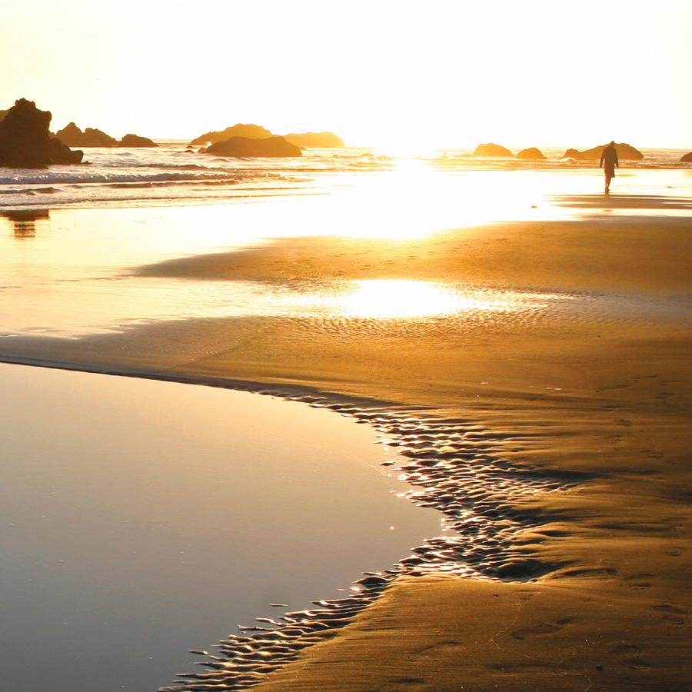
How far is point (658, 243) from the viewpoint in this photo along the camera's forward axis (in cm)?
1794

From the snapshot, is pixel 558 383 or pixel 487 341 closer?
pixel 558 383

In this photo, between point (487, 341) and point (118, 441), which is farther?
point (487, 341)

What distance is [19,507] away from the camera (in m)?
5.28

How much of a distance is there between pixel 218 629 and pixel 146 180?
4418 cm

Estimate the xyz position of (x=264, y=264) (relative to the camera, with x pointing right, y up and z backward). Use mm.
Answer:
(-1325, 1313, -15789)

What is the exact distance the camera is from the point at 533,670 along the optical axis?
138 inches

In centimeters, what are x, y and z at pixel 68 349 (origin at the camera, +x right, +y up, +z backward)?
(-270, -3, -946)

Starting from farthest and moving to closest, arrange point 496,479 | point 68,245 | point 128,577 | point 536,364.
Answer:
point 68,245
point 536,364
point 496,479
point 128,577

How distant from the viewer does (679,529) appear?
4.85m

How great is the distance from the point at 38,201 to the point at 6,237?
12387mm

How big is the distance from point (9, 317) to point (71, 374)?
2.92 m

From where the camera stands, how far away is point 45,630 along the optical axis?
3875 millimetres

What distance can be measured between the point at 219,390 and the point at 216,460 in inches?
77.0

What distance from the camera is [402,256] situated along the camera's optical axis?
1669cm

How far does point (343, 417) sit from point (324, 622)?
337 cm

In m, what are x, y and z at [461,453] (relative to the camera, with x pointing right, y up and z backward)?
(0.75, -0.70, -6.34)

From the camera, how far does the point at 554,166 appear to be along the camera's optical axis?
261ft

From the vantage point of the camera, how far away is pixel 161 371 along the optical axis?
8703mm

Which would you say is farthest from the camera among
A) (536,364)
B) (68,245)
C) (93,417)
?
(68,245)

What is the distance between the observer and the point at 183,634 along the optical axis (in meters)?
3.87

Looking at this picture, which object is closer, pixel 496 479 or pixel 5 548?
pixel 5 548

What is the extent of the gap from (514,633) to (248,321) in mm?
7481
